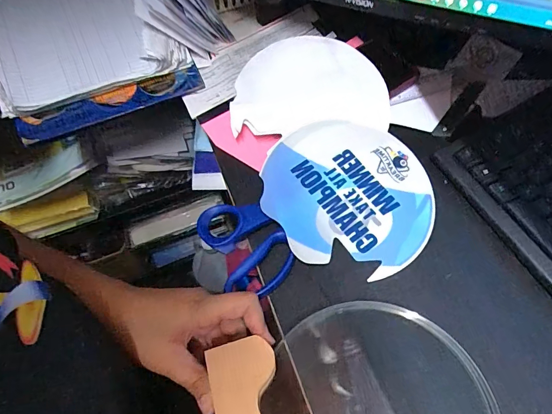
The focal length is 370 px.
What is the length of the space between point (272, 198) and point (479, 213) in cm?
20.3

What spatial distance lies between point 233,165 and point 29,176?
0.410 metres

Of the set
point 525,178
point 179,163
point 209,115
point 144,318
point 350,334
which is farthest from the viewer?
point 179,163

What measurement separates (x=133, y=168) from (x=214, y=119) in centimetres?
26.8

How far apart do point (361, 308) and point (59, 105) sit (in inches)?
16.49

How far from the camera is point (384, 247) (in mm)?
351

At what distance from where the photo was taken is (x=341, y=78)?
426 millimetres

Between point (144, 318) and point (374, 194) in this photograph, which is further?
point (374, 194)

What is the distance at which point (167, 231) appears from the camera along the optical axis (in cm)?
91.3

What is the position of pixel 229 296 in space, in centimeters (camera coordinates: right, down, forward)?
(-3.7, 7.2, 30.0)

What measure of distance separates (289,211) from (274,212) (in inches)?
0.60

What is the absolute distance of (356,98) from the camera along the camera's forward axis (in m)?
0.423

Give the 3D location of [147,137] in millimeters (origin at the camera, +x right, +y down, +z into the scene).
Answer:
(-225, -122, 660)

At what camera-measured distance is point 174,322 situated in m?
0.288

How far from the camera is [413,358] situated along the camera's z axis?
0.305 m

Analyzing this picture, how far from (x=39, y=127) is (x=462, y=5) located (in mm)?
499

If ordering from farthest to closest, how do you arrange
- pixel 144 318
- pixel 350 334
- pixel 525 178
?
1. pixel 525 178
2. pixel 350 334
3. pixel 144 318

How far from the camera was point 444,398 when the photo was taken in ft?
0.956

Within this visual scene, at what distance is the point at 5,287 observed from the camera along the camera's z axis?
20.7 cm

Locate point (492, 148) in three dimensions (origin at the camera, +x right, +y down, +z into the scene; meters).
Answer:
(0.223, -0.060, 0.374)

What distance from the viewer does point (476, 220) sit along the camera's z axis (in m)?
0.352

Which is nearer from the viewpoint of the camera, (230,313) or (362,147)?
(230,313)

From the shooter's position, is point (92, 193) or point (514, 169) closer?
point (514, 169)
